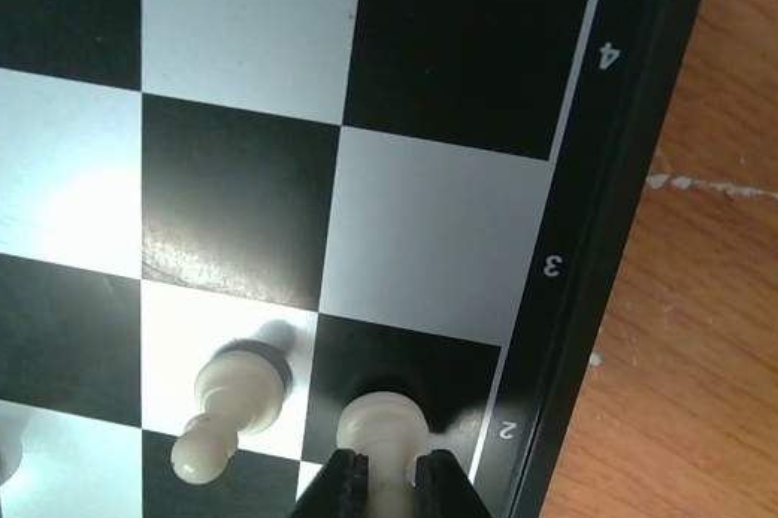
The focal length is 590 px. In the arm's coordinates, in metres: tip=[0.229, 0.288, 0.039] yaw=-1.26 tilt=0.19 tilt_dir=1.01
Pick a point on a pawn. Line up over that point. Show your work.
Pawn: pixel (384, 423)
Going straight down, the gripper lands at: (398, 472)
Gap right in the picture ≈ -0.002 m
Gap up in the picture ≈ 0.007 m
Picture right, in the arm's axes = (cos(yaw), sin(yaw)) = (cos(-1.26), sin(-1.26)) = (0.306, -0.952)
Picture up, in the arm's axes = (-sin(yaw), cos(yaw)) = (0.952, 0.306)
Move = gap right × picture right + gap up × picture up = -0.002 × (0.306, -0.952) + 0.007 × (0.952, 0.306) = (0.006, 0.004) m
Target = tip + move = (0.229, 0.288) + (0.006, 0.004) = (0.235, 0.292) m
Length of the move = √(0.006² + 0.004²) = 0.007 m
Lined up to begin with (within 0.02 m)? 0.007 < 0.02, so yes
